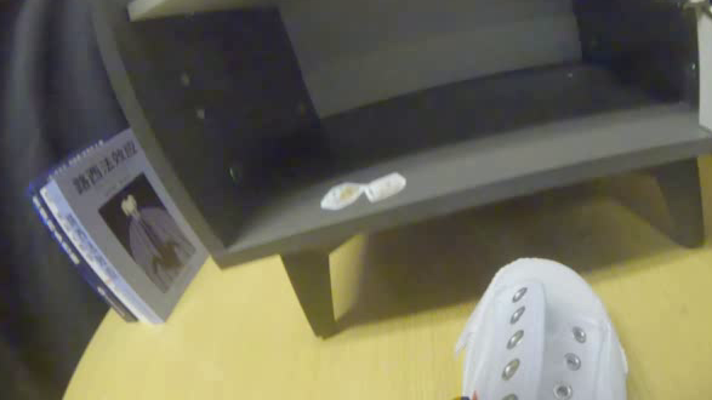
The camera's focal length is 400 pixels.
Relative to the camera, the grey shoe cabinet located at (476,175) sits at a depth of 23.5 centimetres.
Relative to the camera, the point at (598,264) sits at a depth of 27.8 centimetres.
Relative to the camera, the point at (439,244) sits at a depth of 37.9 centimetres.
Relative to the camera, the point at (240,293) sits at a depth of 45.1 centimetres.
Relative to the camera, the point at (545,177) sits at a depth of 21.6 centimetres.
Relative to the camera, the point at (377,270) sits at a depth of 37.6 centimetres.
